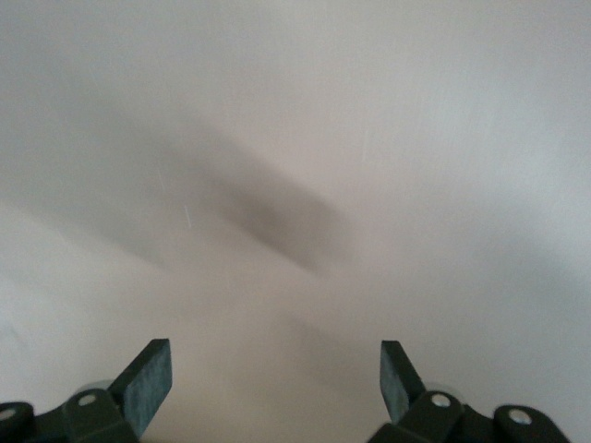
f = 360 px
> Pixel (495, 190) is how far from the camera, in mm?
192 mm.
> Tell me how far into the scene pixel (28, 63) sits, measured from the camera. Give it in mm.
184 mm.
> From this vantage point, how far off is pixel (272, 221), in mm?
208 mm.
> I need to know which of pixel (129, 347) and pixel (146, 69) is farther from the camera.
Pixel (129, 347).
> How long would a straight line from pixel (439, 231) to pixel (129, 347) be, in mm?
221 mm.
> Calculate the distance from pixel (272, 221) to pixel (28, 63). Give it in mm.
151 mm.
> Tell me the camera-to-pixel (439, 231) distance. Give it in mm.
203 mm.
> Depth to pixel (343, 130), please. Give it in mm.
186 mm.
